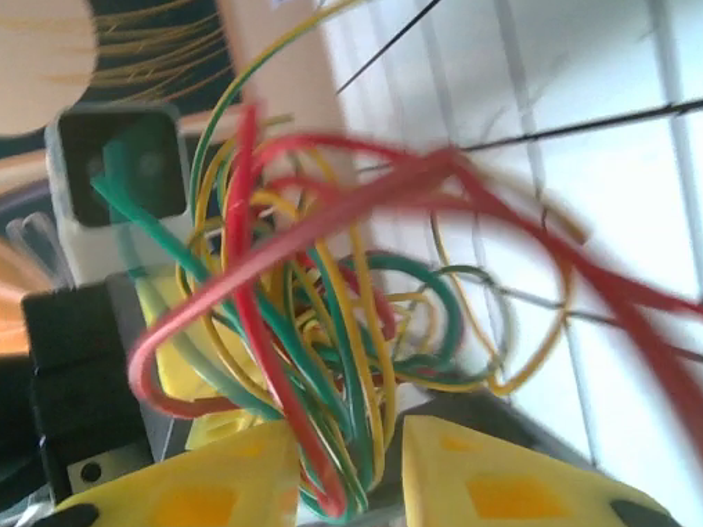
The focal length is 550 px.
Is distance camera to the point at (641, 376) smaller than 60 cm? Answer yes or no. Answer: Yes
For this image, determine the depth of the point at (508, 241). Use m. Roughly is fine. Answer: 0.36 m
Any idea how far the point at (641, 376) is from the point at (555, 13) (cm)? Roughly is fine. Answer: 18 cm
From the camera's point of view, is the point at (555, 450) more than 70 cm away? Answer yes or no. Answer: No
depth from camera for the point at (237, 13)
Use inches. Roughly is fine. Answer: 28 in
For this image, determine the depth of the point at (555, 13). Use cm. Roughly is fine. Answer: 25 cm
